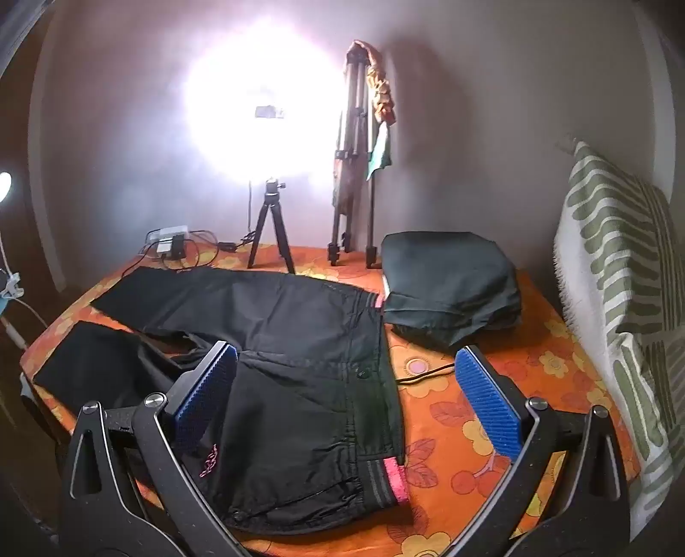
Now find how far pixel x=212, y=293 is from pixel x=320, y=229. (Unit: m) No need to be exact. Close to 0.31 m.
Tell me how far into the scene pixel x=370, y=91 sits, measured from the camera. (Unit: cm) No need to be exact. 42 cm.
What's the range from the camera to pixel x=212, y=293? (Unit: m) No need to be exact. Pixel x=212, y=293 sits about 0.46 m away.
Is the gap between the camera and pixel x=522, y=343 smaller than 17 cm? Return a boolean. false
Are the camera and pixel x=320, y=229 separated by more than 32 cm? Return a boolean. true
